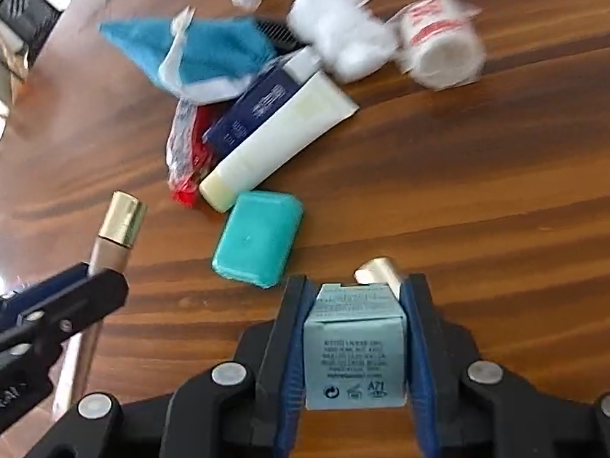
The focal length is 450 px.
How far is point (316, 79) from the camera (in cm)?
27.1
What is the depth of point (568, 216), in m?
0.188
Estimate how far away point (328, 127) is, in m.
0.263
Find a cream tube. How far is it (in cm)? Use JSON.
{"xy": [276, 142], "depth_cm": 25.9}
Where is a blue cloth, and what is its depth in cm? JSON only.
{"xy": [199, 51], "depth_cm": 26.9}
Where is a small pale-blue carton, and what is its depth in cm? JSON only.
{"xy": [356, 351], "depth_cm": 9.4}
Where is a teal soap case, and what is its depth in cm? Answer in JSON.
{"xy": [258, 238], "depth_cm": 22.9}
